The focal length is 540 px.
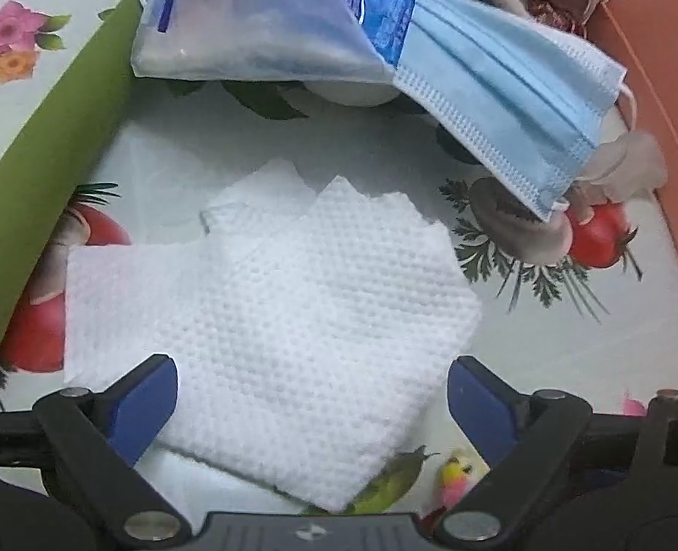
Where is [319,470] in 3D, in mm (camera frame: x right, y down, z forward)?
(-6, 63, 169)

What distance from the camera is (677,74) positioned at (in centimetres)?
26.9

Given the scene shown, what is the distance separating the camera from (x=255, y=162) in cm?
22.3

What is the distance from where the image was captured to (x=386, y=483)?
0.596 feet

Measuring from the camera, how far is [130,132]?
211 mm

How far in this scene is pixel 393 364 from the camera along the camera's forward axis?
189mm

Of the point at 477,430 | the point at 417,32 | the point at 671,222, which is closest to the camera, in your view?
the point at 477,430

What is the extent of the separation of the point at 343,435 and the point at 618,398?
13.7 centimetres

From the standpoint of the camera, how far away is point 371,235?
200mm

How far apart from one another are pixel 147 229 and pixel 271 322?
0.195ft

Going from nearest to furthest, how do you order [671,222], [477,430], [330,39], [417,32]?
[477,430] → [330,39] → [417,32] → [671,222]

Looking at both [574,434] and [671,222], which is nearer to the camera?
[574,434]

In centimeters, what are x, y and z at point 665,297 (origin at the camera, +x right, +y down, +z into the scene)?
(17.8, 1.5, 25.8)

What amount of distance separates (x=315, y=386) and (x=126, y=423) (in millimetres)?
82

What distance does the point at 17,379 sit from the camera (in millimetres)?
158

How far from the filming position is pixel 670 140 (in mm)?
278

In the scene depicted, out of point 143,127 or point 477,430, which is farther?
point 143,127

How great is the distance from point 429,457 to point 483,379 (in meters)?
0.074

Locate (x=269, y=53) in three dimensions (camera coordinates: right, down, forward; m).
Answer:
(-0.024, -0.076, 0.174)

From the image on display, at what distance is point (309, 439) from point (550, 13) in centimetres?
29.4

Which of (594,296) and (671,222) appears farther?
(671,222)

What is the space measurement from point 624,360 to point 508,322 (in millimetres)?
68

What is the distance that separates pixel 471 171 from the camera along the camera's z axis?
254mm
